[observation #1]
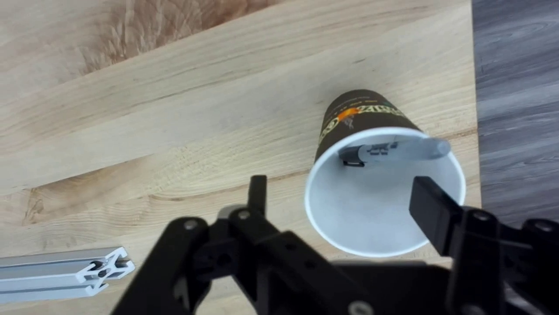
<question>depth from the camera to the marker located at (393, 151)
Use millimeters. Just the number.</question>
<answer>178</answer>
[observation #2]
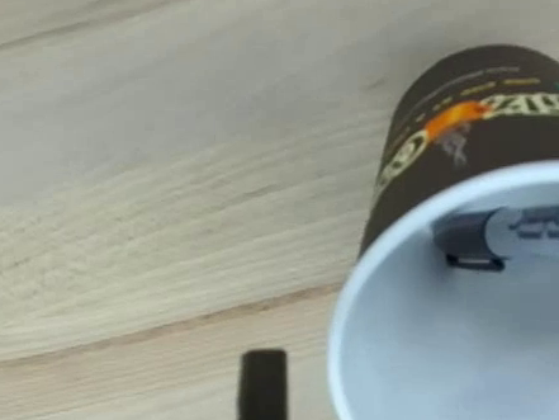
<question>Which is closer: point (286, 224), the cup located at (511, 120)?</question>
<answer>cup located at (511, 120)</answer>
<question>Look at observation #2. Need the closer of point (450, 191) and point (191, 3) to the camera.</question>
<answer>point (450, 191)</answer>
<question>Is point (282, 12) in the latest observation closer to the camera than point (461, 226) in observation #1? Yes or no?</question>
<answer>no</answer>
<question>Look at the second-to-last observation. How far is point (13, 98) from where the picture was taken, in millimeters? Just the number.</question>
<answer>289</answer>
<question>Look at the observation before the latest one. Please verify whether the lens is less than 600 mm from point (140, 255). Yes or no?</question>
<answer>yes</answer>
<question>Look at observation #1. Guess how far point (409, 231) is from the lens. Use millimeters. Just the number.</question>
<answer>201</answer>
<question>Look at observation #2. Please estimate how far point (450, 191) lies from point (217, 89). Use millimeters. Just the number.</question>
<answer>122</answer>
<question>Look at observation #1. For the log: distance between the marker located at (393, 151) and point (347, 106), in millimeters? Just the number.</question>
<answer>59</answer>
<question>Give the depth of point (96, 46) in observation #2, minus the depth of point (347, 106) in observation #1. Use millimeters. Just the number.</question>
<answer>49</answer>
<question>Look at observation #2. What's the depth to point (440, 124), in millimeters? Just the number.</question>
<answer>214</answer>
